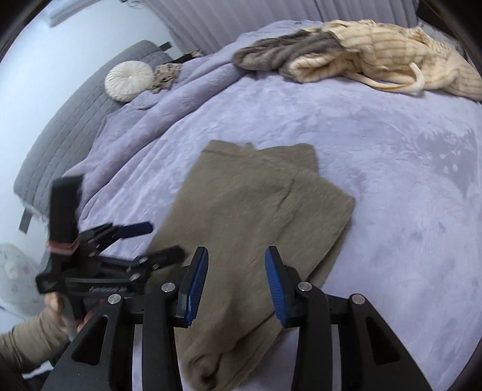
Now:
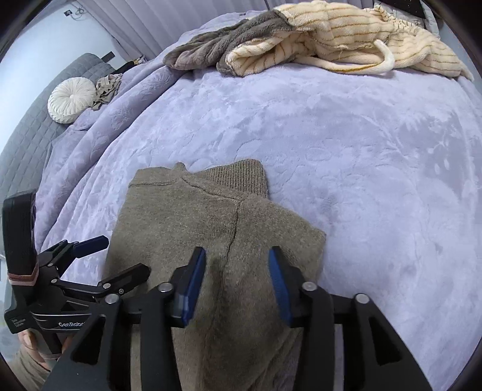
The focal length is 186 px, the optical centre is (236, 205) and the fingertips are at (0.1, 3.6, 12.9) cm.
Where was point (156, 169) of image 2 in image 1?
[229, 144]
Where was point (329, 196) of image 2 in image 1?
[360, 174]
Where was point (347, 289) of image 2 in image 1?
[365, 250]
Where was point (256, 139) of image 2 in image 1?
[311, 131]
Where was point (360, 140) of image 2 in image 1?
[386, 140]
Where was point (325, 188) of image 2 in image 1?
[358, 169]
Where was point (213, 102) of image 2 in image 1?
[277, 100]
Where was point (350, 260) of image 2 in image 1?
[371, 221]
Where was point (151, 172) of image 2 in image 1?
[225, 145]
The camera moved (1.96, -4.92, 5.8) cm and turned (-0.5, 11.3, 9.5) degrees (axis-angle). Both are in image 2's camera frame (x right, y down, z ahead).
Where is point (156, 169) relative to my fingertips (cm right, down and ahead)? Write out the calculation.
Same point in image 1: (229, 144)
Lens distortion: too large to triangulate
Estimated depth ≈ 21.2 cm
Right of the camera ≈ -9.9 cm
Down from the camera ≈ -4.5 cm
Offset = (right, down, depth) − fingertips = (-9.9, -4.5, 21.2) − (0.1, 3.6, 12.9) = (-10.0, -8.1, 8.3) cm
Would closing now pinch that exact spot? no
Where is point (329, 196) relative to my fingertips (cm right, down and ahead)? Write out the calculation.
Same point in image 1: (360, 174)
Lens distortion: too large to triangulate
Estimated depth ≈ 14.0 cm
Right of the camera ≈ 7.7 cm
Down from the camera ≈ -0.8 cm
Offset = (right, down, depth) − fingertips = (7.7, -0.8, 14.0) − (0.1, 3.6, 12.9) = (7.6, -4.4, 1.1) cm
Would closing now pinch that exact spot? no
